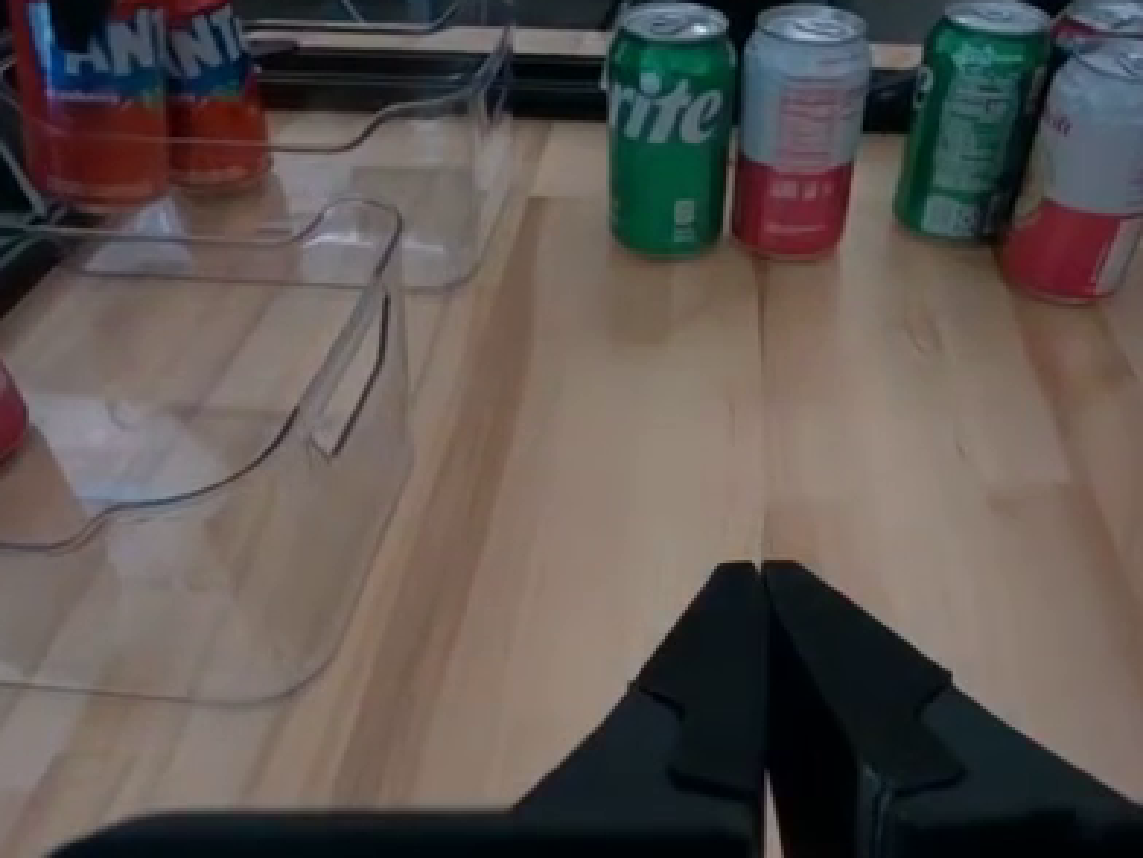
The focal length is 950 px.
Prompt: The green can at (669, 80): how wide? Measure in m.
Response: 0.062

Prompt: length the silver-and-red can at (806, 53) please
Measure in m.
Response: 0.129

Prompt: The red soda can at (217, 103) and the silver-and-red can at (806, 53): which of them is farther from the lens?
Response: red soda can

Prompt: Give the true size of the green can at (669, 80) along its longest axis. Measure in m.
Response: 0.128

